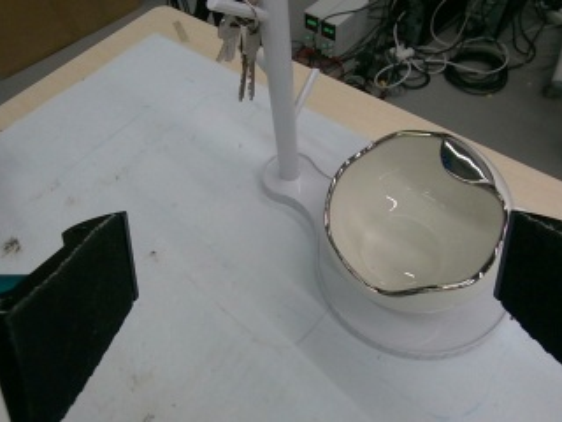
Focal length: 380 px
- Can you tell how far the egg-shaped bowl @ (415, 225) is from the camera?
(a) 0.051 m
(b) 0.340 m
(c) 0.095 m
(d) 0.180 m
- (b)
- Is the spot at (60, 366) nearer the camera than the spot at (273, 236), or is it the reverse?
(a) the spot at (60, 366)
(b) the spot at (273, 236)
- (a)
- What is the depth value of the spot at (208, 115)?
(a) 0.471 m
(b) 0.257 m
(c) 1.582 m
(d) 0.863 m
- (a)
